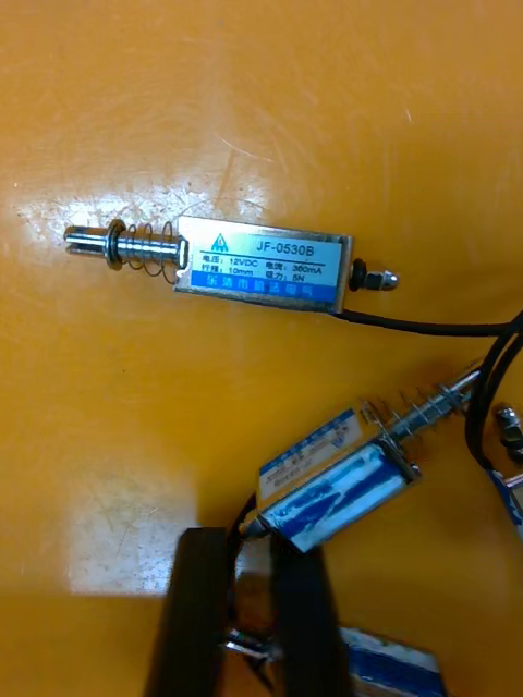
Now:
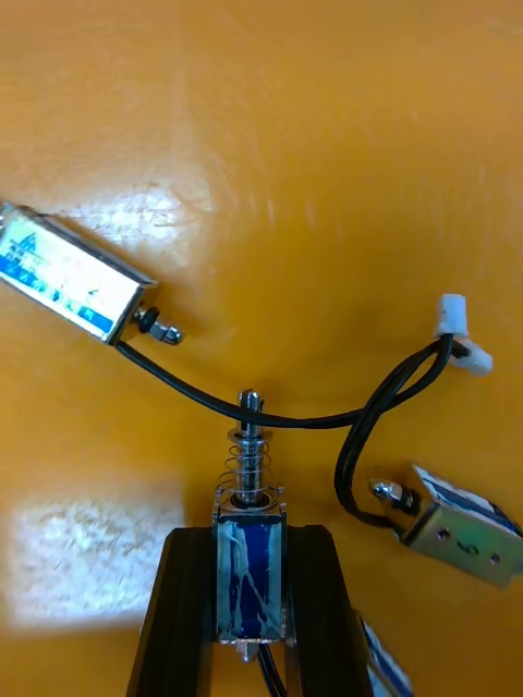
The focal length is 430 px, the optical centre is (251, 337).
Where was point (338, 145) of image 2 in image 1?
[388, 60]
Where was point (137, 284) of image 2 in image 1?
moved
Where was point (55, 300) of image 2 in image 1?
moved
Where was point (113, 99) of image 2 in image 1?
[139, 19]
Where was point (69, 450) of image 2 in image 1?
[89, 404]
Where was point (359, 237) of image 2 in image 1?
[410, 170]
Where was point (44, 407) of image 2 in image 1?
[65, 357]
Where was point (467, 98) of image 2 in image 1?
out of view
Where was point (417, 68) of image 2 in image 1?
out of view
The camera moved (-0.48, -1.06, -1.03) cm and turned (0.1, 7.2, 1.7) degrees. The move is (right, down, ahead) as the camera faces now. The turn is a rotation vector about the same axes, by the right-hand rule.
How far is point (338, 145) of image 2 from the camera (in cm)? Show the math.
In image 1: (388, 60)
Lens distortion: small
With the camera's turn undone = (388, 60) rotated by (-0.1, -7.2, -1.7) degrees = (322, 66)
Disparity in y = 66 − 145 = -79 px
Pixels from centre = 66 − 337 = -271 px
Depth = (focal length × move down − pixels from centre × move ahead) ÷ disparity = (430 × (-1.06) − (-271) × (-1.03)) ÷ (-79) = (-455.8 − 279.13) ÷ (-79) = -734.93 ÷ (-79) = 9.3 cm
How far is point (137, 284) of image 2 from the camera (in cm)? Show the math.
In image 1: it moved, so can't triangulate
Estimated depth ≈ 8.5 cm
